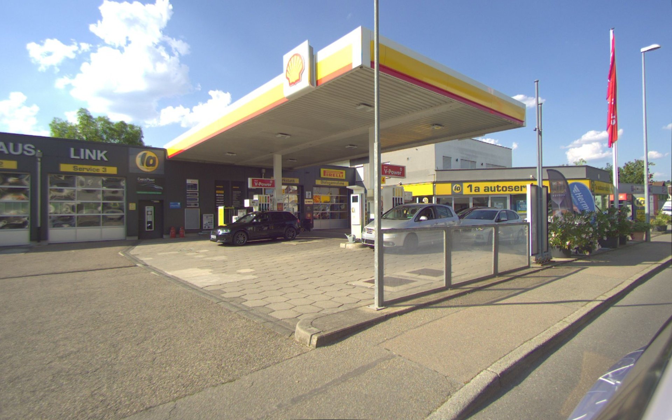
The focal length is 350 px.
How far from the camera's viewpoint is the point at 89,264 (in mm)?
10229

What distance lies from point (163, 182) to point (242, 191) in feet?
16.1

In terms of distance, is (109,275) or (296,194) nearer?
(109,275)

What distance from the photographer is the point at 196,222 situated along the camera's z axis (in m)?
21.6

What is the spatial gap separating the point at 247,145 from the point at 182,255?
7592mm

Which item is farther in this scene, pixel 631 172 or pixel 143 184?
pixel 631 172

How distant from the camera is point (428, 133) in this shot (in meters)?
16.1

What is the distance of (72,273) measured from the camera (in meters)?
8.77

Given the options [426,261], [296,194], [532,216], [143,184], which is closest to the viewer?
[532,216]

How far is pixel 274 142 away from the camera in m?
17.3

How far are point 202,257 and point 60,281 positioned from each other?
4.06 meters

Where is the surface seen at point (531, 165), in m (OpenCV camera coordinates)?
(13.27, -2.61, 23.12)

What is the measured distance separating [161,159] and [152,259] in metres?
10.7

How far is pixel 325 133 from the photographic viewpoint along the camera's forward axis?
1543 centimetres

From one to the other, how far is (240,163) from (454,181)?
47.9 feet

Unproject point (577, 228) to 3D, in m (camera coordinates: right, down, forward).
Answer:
(6.58, 0.58, 9.30)

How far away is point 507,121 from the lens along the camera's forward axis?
14.1 metres

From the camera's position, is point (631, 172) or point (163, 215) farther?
point (631, 172)

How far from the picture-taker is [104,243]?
16699mm

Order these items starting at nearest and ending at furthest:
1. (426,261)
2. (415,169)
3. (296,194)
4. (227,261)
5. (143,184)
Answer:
(426,261) → (227,261) → (143,184) → (415,169) → (296,194)

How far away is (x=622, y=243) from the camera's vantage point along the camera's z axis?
13.0 meters

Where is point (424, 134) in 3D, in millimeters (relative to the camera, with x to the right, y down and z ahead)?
(4291, -3191, 16032)

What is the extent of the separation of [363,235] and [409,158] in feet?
52.0
